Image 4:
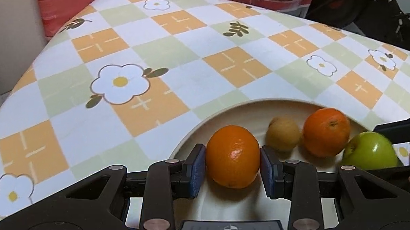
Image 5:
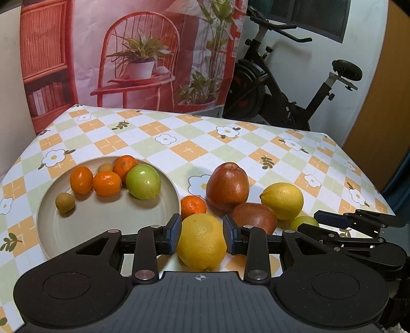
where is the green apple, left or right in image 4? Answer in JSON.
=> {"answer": "right"}
